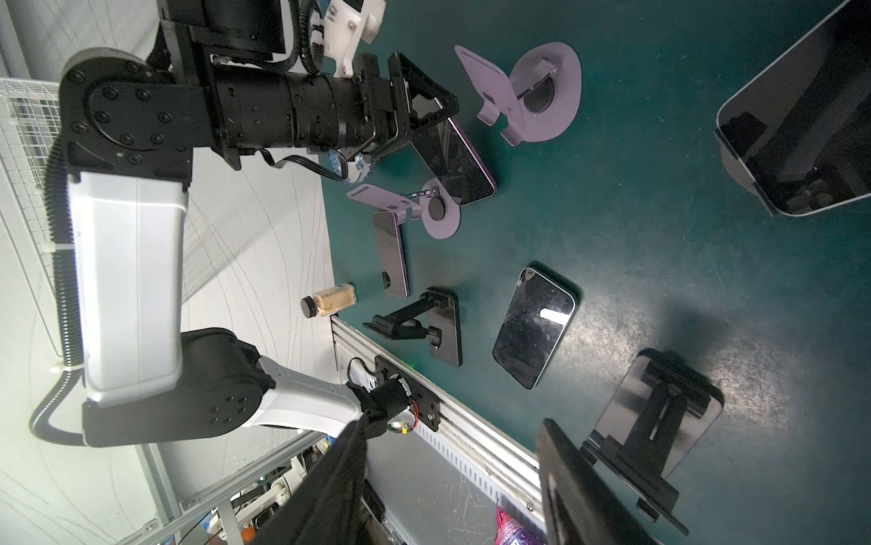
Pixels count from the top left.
Let's figure out how wide the phone at pixel (542, 305) is.
0.070 metres
